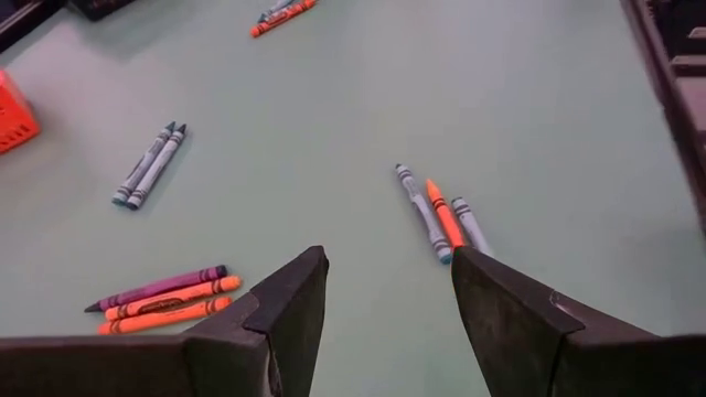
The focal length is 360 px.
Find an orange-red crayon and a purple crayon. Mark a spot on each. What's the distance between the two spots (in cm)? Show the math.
Orange-red crayon: pixel (174, 298), depth ~ 22.2 cm
Purple crayon: pixel (216, 271), depth ~ 22.7 cm
Gap across the image ~ 2.9 cm
Depth gap = 22.7 - 22.2 = 0.5 cm
Distance = sqrt(gap across the image**2 + depth gap**2) = sqrt(2.9**2 + 0.5**2) = 2.9 cm
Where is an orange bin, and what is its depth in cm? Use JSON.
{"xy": [18, 122], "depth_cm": 33.5}
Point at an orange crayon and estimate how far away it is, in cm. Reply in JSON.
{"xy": [442, 210], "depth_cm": 23.5}
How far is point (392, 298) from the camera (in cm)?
21.7
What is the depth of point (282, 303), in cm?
6.9
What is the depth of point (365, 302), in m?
0.218
